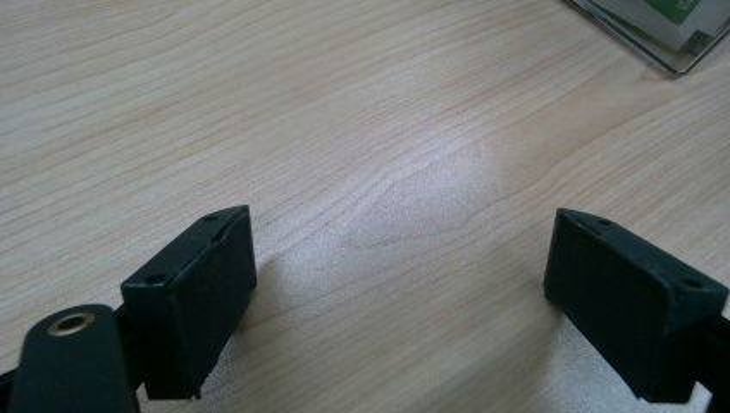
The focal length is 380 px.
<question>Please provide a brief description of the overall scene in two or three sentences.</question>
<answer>Two black gripper fingers are held apart above a pale, wood-grained surface, and the area between them is empty. In the upper right corner, part of a container with a thin rim is visible, holding something pale with a green patch.</answer>
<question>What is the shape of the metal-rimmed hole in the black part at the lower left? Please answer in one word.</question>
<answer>Round</answer>
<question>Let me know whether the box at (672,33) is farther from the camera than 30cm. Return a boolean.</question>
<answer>false</answer>
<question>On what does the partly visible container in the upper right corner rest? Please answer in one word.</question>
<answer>Table</answer>
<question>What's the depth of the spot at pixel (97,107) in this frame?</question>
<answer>around 13.3cm</answer>
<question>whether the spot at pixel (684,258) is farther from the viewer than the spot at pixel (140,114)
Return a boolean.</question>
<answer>false</answer>
